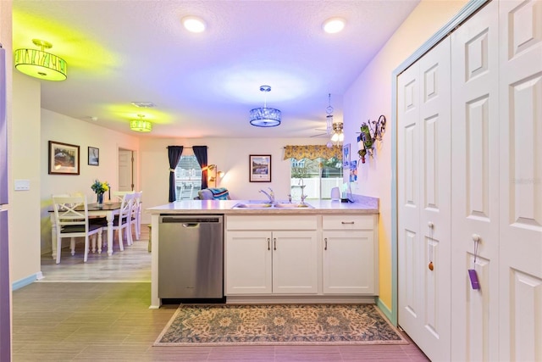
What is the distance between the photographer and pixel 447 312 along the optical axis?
4.73ft

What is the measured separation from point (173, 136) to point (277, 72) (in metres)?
4.95

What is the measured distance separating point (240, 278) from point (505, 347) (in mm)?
1835

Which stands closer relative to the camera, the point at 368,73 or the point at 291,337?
the point at 291,337

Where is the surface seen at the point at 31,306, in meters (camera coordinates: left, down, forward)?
(2.24, 1.17, 2.37)

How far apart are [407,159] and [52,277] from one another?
4103 millimetres

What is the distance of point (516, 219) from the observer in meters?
1.03

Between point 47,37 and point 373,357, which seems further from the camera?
point 47,37

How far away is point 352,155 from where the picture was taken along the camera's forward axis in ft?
10.1

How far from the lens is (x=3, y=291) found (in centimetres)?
108

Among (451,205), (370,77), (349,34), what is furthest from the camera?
(370,77)

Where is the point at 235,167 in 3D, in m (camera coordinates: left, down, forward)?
(1.00, -0.38, 7.08)

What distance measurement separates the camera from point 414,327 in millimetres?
1775

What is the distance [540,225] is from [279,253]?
1776 mm

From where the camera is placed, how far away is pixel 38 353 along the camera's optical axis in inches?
68.4

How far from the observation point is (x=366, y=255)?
2.35 meters

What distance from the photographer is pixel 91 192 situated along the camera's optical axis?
5.20m

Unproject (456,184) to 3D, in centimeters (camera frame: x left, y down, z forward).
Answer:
(-99, 2, 136)

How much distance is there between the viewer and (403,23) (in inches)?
74.8

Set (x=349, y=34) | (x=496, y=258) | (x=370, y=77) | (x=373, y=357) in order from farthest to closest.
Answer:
(x=370, y=77), (x=349, y=34), (x=373, y=357), (x=496, y=258)

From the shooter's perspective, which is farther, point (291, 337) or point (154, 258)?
point (154, 258)

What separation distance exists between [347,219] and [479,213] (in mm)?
1209

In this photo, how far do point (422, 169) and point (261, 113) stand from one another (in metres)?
2.32
